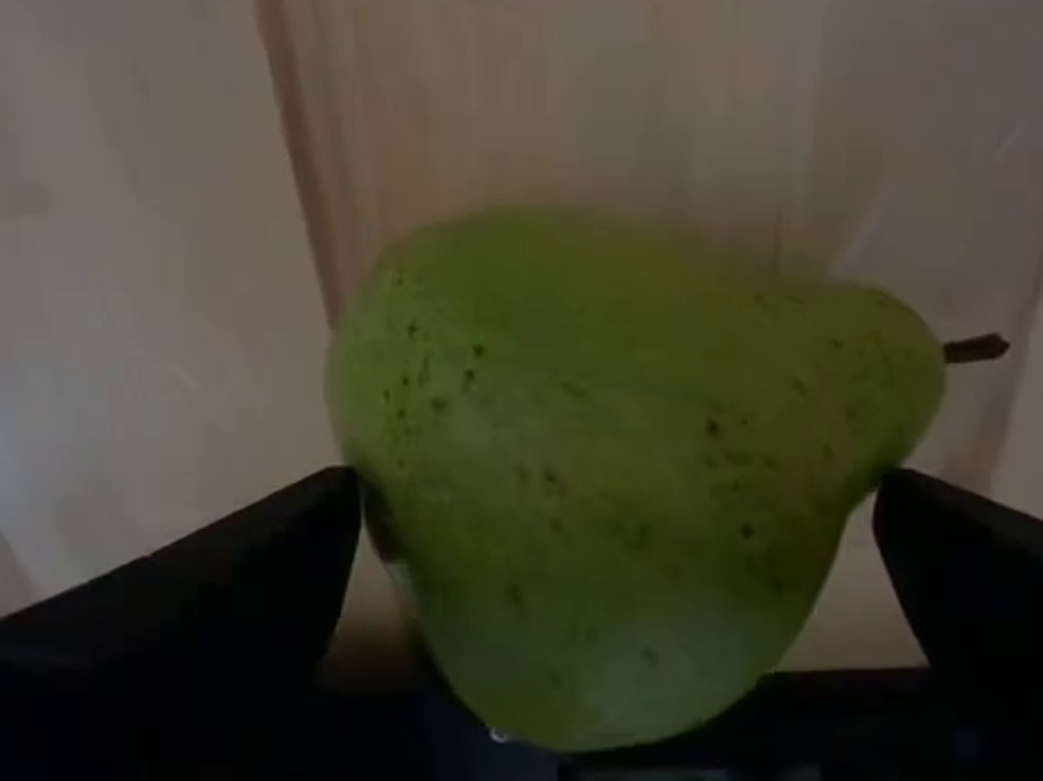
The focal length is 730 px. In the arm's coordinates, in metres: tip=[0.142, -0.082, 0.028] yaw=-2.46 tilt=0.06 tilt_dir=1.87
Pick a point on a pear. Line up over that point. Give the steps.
Pear: pixel (612, 466)
Spot straight below the gripper: (630, 509)
Gap right in the picture: about -0.003 m
Gap up in the picture: about 0.020 m
Picture right, in the arm's axes = (cos(yaw), sin(yaw)) = (cos(-2.46), sin(-2.46)) = (-0.777, -0.630)
Picture up, in the arm's axes = (-sin(yaw), cos(yaw)) = (0.630, -0.777)
Move = gap right * picture right + gap up * picture up = -0.003 * (-0.777, -0.630) + 0.020 * (0.630, -0.777) = (0.015, -0.014) m
New position = tip + move = (0.142, -0.082) + (0.015, -0.014) = (0.157, -0.096) m
Length of the move = sqrt(0.015^2 + (-0.014)^2) = 0.021 m
Lined up before moving (within 0.02 m)? 0.021 >= 0.02, so no
